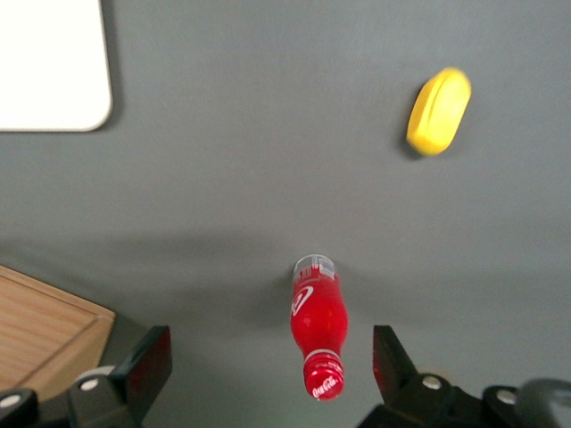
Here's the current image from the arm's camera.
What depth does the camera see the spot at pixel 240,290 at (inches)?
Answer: 16.0
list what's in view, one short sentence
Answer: A red bottle, a yellow block-like object, part of a white flat item, the corner of a wooden box and black gripper jaws on a grey surface.
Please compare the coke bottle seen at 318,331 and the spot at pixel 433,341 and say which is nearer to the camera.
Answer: coke bottle seen at 318,331
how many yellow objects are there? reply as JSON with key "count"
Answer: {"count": 1}
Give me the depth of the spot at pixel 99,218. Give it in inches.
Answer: 15.2
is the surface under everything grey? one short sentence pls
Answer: Yes, the surface is grey.
